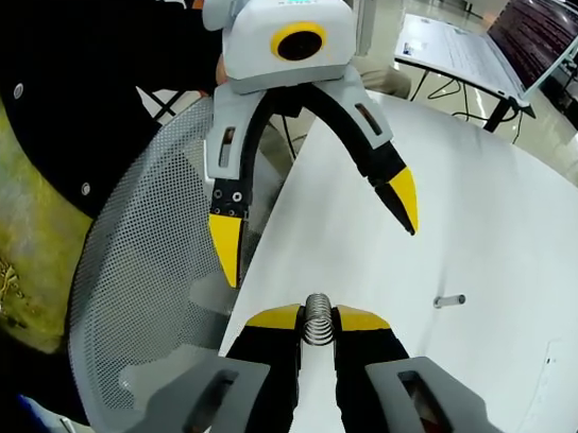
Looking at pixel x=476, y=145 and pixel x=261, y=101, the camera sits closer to pixel x=261, y=101.
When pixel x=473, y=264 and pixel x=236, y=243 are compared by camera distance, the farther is pixel x=473, y=264.
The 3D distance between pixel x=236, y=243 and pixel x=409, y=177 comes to 0.123 metres.
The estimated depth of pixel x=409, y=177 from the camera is 0.138 metres.
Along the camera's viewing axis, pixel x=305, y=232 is 0.299 metres out.
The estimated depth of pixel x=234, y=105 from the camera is 0.128 metres.
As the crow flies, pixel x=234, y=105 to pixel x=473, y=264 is 0.353 metres.
